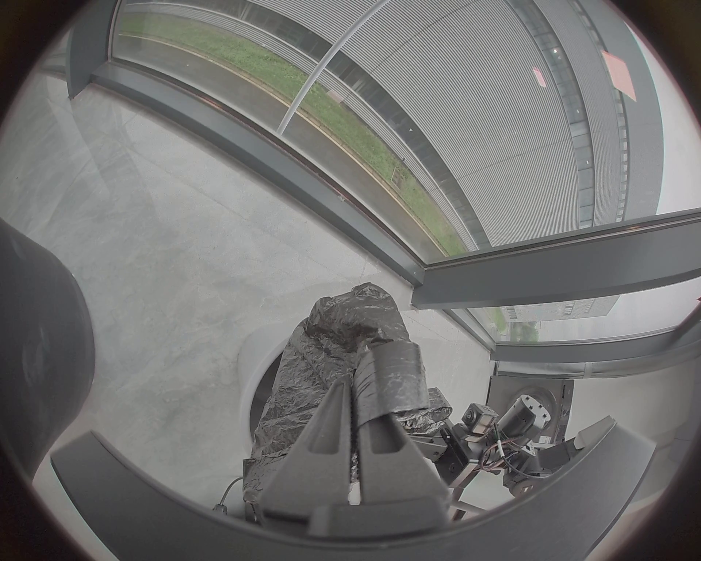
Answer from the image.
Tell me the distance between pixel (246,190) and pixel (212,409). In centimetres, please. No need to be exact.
47 centimeters.
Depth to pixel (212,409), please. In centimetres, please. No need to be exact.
28 centimeters.
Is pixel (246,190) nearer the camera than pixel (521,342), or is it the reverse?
Pixel (246,190).
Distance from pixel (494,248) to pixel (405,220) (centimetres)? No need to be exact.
30 centimeters.
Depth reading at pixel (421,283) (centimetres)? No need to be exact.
68 centimeters.
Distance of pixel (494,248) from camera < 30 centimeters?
Nope.
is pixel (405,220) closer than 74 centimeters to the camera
Yep.
